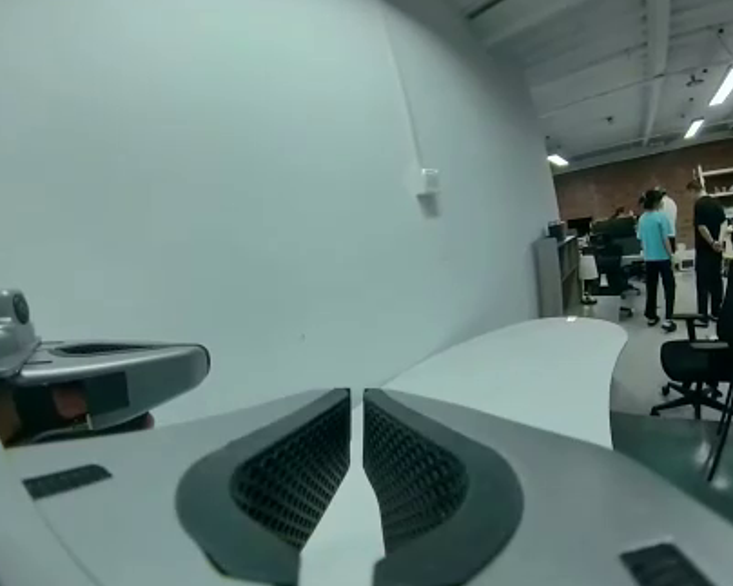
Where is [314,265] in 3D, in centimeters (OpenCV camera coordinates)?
(-12.3, -6.3, 64.3)

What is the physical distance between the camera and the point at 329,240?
26.12 inches

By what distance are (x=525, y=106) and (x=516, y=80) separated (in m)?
0.224

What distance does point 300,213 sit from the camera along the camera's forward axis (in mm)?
611

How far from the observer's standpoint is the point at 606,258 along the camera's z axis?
2.834 meters

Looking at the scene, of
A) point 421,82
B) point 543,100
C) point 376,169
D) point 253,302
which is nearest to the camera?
point 253,302

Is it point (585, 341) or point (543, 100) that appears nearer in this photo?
point (585, 341)

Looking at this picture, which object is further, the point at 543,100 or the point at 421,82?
the point at 543,100

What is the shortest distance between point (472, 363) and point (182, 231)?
0.835 m

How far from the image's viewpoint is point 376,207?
29.74 inches

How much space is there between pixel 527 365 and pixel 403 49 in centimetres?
119.8

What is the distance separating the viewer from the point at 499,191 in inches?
50.12

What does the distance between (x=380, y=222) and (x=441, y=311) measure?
398 mm

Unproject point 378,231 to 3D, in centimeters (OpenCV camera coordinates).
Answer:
(3.4, -17.4, 76.4)

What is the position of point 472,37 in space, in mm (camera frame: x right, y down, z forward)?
(685, -1567, 1217)

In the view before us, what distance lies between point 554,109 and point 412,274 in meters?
3.637

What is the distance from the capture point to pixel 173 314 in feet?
1.495

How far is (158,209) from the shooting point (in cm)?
42.3

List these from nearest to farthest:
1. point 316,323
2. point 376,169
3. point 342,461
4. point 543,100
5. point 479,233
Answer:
point 342,461 < point 316,323 < point 376,169 < point 479,233 < point 543,100

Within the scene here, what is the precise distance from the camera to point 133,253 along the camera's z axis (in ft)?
1.320

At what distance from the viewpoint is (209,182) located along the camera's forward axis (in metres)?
0.477

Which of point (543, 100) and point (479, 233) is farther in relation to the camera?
point (543, 100)

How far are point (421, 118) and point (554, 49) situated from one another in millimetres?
2125
